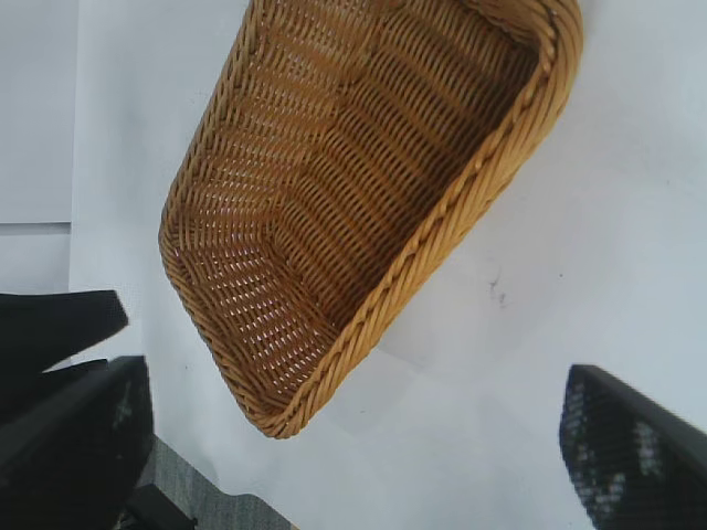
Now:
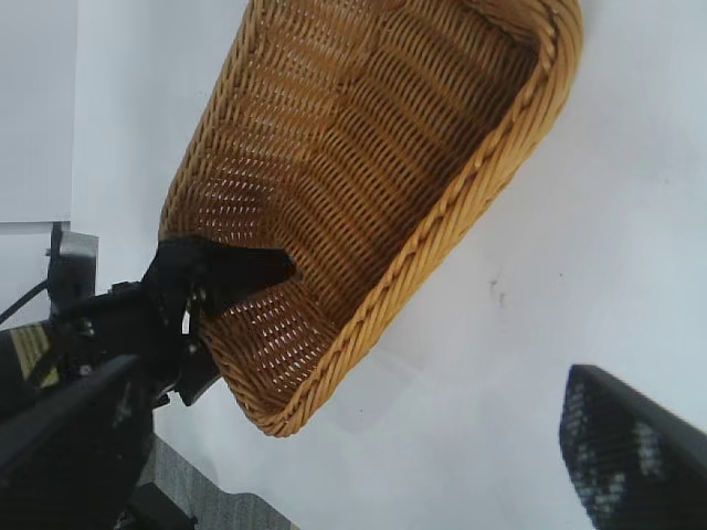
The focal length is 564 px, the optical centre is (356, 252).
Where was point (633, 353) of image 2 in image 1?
[633, 353]
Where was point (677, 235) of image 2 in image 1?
[676, 235]
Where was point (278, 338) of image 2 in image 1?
[279, 339]
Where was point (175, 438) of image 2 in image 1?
[175, 439]
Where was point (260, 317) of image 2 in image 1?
[260, 318]
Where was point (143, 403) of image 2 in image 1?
on the gripper
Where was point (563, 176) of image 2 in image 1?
[563, 176]
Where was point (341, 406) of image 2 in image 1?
[341, 407]
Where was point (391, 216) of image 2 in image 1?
[392, 218]
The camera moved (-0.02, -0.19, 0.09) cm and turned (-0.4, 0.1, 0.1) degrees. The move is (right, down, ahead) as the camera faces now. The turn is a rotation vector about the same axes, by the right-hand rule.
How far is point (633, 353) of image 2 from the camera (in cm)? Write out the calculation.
Match in image 1: (633, 353)
Lens distortion: small
With the camera's turn undone = (633, 353) rotated by (0.4, -0.1, -0.1) degrees = (632, 348)
Parallax in y = 348 - 353 = -5 px, too small to triangulate
Depth by eye: about 27.2 cm
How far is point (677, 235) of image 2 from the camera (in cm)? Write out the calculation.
Match in image 1: (676, 235)
Lens distortion: small
With the camera's turn undone = (676, 235) rotated by (0.4, -0.1, -0.1) degrees = (675, 231)
Parallax in y = 231 - 235 = -4 px, too small to triangulate
Depth by eye: about 25.9 cm
